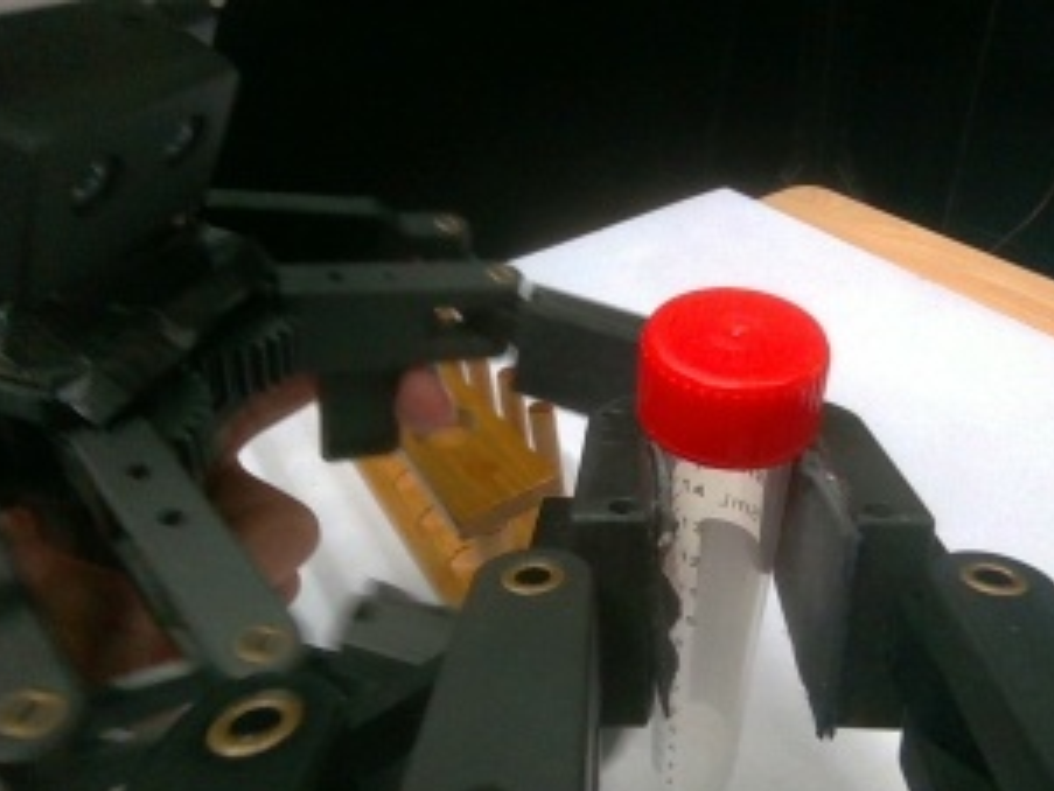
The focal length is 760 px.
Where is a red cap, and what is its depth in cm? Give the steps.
Pixel: (733, 383)
Opposite edges: (639, 378), (824, 378)
Size in pixels = 824 − 639 = 185 px
Real size ≈ 1.7 cm
Distance from the camera = focal length × real size ÷ size in pixels = 760 × 1.7 ÷ 185 = 7.0 cm
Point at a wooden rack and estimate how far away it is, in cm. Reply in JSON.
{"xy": [470, 467], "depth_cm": 24.4}
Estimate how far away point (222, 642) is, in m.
0.093
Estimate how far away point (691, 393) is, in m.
0.068
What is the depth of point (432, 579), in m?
0.306
